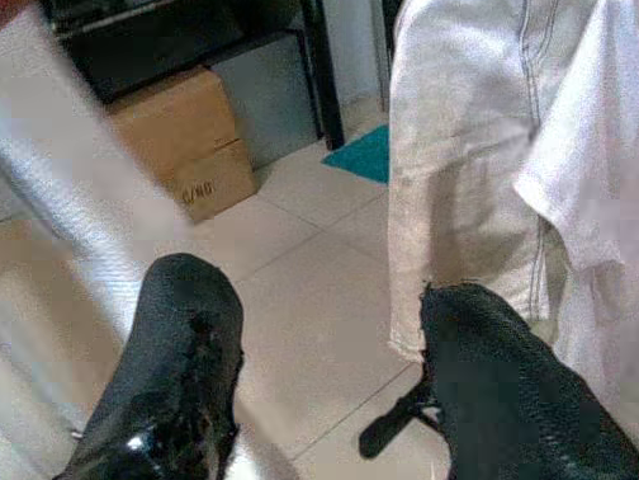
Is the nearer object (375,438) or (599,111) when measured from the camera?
(599,111)

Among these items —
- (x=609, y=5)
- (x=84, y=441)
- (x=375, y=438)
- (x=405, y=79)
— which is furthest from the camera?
(x=375, y=438)

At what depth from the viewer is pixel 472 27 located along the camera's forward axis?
47.6 centimetres

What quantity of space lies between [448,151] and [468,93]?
5.9 centimetres

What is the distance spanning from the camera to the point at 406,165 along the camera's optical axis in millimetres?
483

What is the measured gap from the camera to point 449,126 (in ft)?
1.605

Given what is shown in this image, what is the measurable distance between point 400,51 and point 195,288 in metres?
0.437

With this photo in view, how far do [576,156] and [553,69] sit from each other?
0.191 metres

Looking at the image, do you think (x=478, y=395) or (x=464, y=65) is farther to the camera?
(x=464, y=65)

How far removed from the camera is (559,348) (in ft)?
1.851

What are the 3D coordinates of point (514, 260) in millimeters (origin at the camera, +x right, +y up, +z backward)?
(206, -23, -550)

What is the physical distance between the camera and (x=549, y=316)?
1.827 ft

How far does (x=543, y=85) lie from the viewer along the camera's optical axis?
1.690ft

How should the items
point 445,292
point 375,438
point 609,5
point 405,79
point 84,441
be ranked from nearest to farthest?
point 84,441 < point 445,292 < point 609,5 < point 405,79 < point 375,438

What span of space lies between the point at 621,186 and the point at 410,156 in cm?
17.3

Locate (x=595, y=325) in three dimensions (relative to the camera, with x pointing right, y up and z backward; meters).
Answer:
(0.291, -0.091, -0.548)

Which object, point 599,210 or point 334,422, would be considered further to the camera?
point 334,422

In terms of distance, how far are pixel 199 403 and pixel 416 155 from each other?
440 mm

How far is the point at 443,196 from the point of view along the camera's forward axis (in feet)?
1.638

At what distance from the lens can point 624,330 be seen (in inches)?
23.34

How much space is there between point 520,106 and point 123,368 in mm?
525

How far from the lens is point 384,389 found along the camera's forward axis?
3.394 feet

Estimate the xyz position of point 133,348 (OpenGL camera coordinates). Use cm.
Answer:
(-2.6, -1.5, -7.0)
